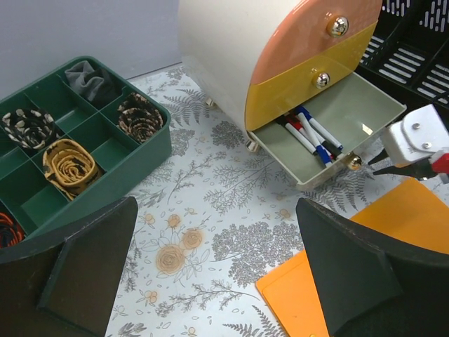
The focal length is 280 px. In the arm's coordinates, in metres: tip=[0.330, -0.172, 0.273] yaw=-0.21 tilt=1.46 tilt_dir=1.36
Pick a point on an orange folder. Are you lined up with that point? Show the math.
Orange folder: pixel (410, 214)
Spot straight below the gripper: (215, 290)
Offset right in the image ≈ 0.292 m
Offset up in the image ≈ 0.105 m
Image right, in the arm's axes = (cos(yaw), sin(yaw)) = (cos(-0.21), sin(-0.21)) = (0.978, -0.208)
Image up, in the arm's axes = (-sin(yaw), cos(yaw)) = (0.208, 0.978)
Move = offset right · image right + offset up · image up = 0.292 · (0.978, -0.208) + 0.105 · (0.208, 0.978) = (0.307, 0.042) m
New position = tip + move = (0.330, -0.172) + (0.307, 0.042) = (0.637, -0.130) m
Length of the move = √(0.307² + 0.042²) = 0.310 m
Lined up (within 0.02 m)? 0.310 ≥ 0.02, so no
